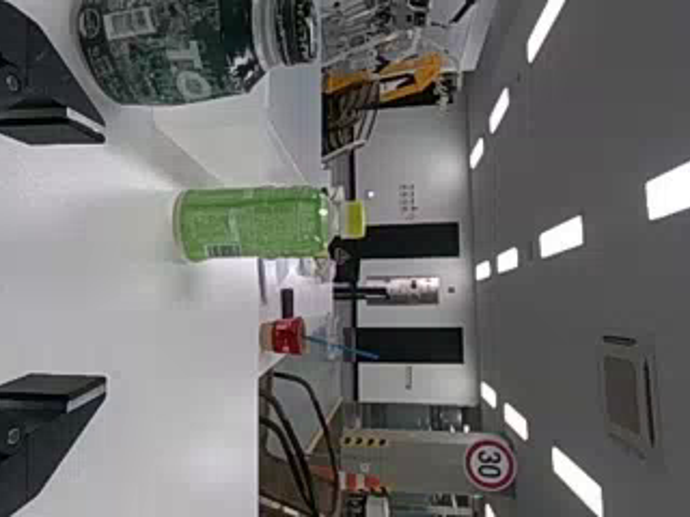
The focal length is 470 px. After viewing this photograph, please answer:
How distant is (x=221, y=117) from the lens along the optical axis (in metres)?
0.340

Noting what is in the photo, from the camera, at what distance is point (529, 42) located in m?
5.923

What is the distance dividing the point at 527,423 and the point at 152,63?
7.108 m

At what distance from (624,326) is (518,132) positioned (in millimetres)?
3475

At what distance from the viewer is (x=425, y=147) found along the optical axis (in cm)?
1001.6

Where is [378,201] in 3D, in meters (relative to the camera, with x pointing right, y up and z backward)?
(0.696, 1.241, -10.263)

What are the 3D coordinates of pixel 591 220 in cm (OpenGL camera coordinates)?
(223.4, 34.4, -442.7)

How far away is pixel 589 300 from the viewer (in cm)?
448.8

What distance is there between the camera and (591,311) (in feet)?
14.630

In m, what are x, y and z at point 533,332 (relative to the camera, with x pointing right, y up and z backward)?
(2.379, -0.947, -6.143)

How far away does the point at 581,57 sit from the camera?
4.582 meters

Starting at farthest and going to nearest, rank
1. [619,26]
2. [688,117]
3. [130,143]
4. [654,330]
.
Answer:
[619,26] > [654,330] > [688,117] > [130,143]

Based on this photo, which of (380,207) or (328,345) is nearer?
(328,345)

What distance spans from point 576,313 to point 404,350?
227.65 inches

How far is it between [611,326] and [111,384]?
4.515m

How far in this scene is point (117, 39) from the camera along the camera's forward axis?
244 millimetres

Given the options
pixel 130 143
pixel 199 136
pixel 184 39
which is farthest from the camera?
pixel 199 136

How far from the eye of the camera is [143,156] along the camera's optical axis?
1.064ft

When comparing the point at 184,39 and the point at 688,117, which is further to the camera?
the point at 688,117

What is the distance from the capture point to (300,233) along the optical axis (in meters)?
0.374

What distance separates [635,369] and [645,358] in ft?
0.654

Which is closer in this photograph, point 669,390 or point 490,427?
point 669,390

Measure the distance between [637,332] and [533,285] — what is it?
243.5 centimetres
